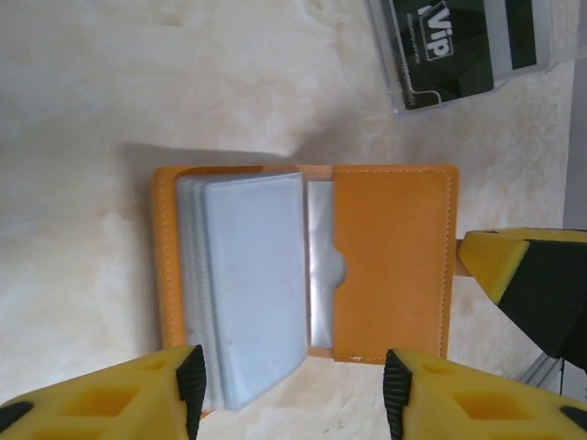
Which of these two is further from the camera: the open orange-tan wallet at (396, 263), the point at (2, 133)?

The open orange-tan wallet at (396, 263)

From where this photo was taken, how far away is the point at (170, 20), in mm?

149 millimetres

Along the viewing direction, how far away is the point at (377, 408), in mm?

270 millimetres

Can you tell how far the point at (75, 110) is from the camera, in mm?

129 millimetres

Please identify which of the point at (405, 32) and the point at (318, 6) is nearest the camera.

The point at (318, 6)

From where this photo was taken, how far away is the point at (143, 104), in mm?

144 millimetres

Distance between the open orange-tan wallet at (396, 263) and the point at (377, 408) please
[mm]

141 millimetres

